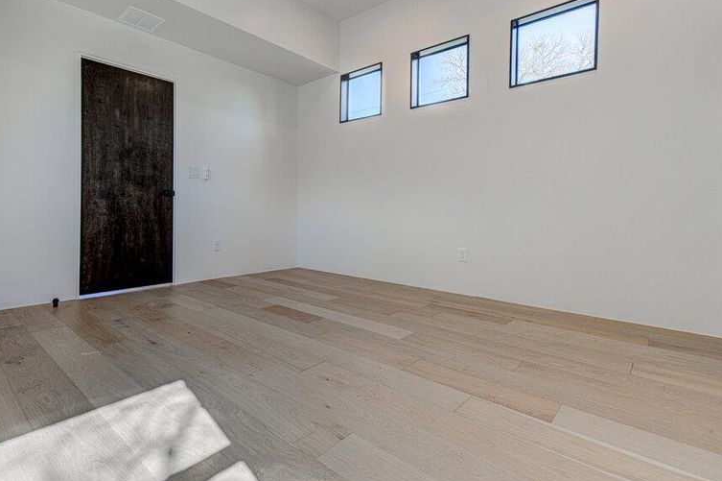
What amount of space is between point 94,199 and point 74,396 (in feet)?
7.45

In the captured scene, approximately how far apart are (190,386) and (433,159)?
9.70ft

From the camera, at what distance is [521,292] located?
10.7 ft

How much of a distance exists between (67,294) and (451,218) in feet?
11.3

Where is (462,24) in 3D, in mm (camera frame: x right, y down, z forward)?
(923, -1979, 3526)

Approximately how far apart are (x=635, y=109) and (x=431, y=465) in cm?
279

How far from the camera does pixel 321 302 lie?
3.19 m

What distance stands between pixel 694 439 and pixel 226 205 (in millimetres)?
4088

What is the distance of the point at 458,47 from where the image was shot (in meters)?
3.62

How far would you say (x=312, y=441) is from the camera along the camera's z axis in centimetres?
126

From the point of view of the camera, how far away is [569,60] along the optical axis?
301cm

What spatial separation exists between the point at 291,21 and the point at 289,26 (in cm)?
8

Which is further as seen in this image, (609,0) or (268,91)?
(268,91)

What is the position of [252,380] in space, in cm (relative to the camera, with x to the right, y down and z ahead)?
(-50, 65, 171)

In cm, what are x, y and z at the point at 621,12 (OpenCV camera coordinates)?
(183, -160, 276)

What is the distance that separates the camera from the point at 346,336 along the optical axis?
236cm

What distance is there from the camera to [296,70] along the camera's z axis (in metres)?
4.44

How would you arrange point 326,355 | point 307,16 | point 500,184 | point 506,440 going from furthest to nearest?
point 307,16 > point 500,184 > point 326,355 > point 506,440

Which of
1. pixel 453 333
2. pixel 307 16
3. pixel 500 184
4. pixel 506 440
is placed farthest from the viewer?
pixel 307 16

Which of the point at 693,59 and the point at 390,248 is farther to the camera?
the point at 390,248

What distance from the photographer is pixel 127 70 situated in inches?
133

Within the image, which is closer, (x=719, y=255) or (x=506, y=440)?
(x=506, y=440)

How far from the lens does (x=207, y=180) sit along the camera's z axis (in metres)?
4.02
